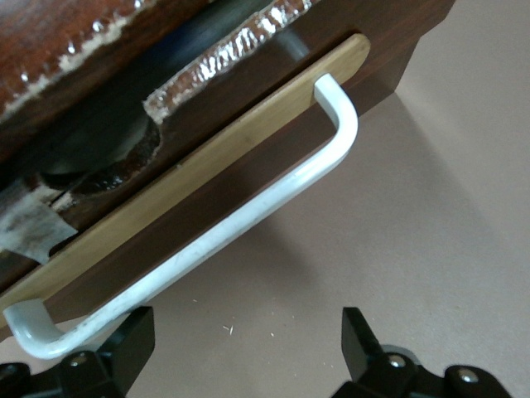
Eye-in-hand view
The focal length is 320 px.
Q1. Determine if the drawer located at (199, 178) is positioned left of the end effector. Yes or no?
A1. yes

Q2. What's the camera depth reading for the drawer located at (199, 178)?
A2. 15.0 cm

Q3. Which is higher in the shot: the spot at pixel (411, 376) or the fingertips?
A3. the fingertips

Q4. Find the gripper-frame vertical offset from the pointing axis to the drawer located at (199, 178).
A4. up 7.4 cm

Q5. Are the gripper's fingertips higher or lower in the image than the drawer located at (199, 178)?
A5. lower

